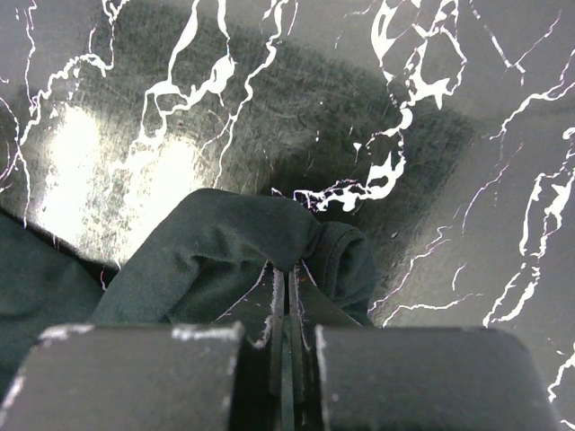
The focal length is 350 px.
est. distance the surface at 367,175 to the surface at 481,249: 3.0 inches.
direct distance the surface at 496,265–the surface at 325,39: 6.1 inches.
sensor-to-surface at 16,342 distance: 9.4 inches.
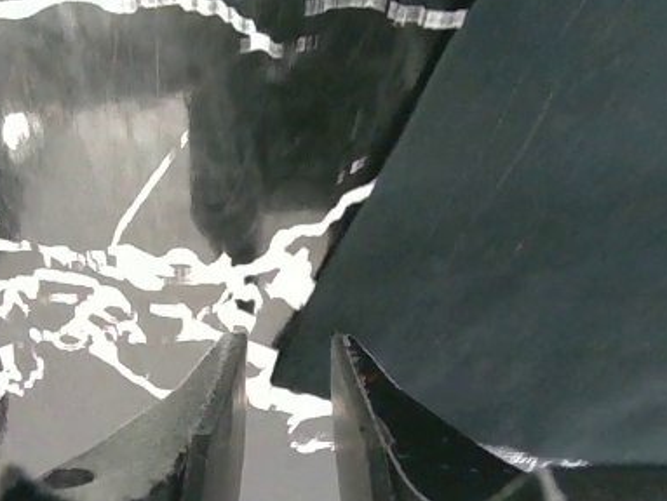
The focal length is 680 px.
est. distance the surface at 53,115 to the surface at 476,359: 4.3 inches.
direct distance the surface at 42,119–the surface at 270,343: 2.8 inches.
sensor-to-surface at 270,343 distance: 6.4 inches.
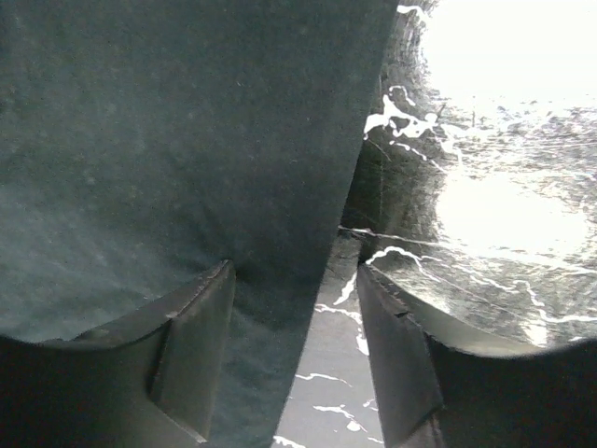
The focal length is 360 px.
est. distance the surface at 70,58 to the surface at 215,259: 3.6 inches.
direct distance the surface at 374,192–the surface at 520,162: 2.0 inches.
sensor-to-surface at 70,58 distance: 5.1 inches.
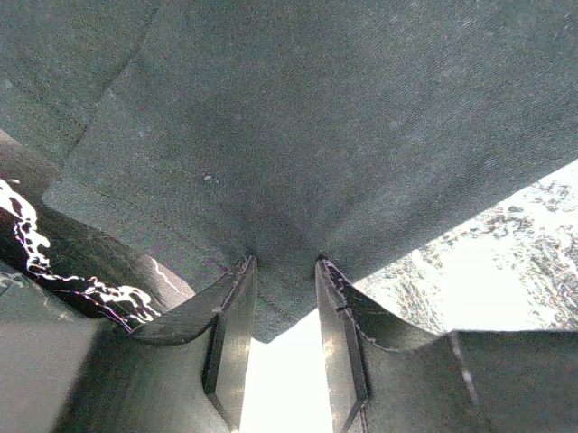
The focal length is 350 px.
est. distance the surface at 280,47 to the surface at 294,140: 1.2 inches.
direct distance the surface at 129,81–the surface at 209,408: 4.1 inches.
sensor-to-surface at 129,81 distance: 4.7 inches.
